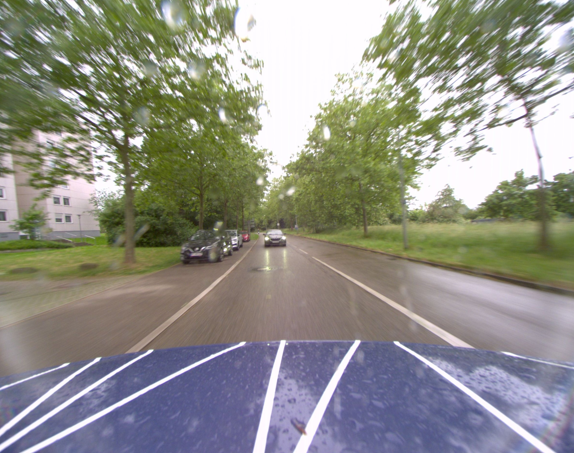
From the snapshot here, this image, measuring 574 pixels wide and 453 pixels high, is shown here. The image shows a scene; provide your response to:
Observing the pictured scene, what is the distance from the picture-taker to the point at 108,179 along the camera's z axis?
447 inches

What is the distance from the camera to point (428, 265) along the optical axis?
8177mm

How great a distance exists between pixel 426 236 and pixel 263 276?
9.61 meters

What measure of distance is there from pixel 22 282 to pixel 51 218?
25700 millimetres

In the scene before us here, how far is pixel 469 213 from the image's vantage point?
2319 inches

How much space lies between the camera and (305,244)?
20601mm

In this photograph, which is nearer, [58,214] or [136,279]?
[136,279]

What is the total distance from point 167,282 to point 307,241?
57.0ft

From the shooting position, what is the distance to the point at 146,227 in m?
20.1

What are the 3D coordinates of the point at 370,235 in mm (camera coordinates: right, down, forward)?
(6967, 751, 18649)

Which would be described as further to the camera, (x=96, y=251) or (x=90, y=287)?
(x=96, y=251)

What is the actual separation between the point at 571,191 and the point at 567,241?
135ft

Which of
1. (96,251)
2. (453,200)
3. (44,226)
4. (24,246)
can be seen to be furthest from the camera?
(453,200)

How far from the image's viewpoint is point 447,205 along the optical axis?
57.1 m

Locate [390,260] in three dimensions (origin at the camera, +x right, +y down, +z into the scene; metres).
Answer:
(4.63, 1.55, 9.99)

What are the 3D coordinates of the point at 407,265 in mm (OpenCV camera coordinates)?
(4804, 1554, 8862)

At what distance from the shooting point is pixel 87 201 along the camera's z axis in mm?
37015

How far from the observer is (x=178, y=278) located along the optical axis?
7.77m

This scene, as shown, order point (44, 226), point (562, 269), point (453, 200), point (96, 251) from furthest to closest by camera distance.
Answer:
point (453, 200), point (44, 226), point (96, 251), point (562, 269)

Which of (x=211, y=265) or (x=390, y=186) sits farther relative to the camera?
(x=390, y=186)

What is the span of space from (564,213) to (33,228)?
69.5 meters

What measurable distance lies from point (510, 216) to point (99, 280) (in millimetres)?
46398

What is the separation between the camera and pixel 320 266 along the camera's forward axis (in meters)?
9.30
